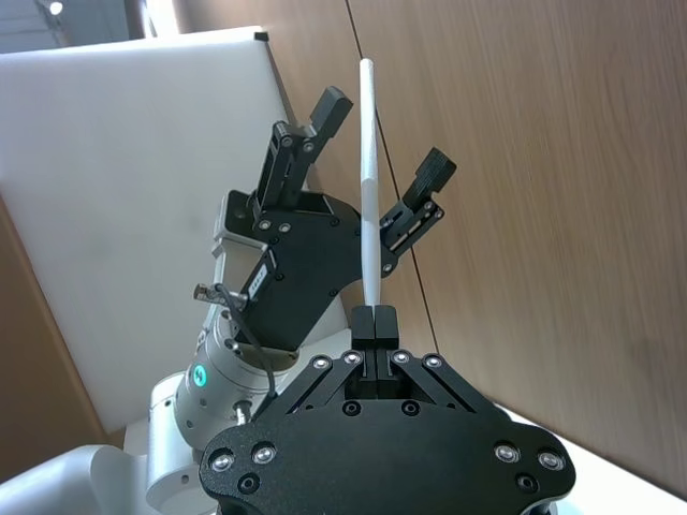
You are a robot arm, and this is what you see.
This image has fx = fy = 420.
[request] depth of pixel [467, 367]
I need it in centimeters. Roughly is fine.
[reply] That's 60 centimeters.
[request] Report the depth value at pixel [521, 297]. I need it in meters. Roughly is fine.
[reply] Maybe 0.46 meters.
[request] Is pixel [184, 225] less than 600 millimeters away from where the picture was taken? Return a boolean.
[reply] False
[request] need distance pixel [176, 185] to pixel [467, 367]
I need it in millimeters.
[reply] 675 millimeters
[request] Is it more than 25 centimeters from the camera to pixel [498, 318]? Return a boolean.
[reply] True
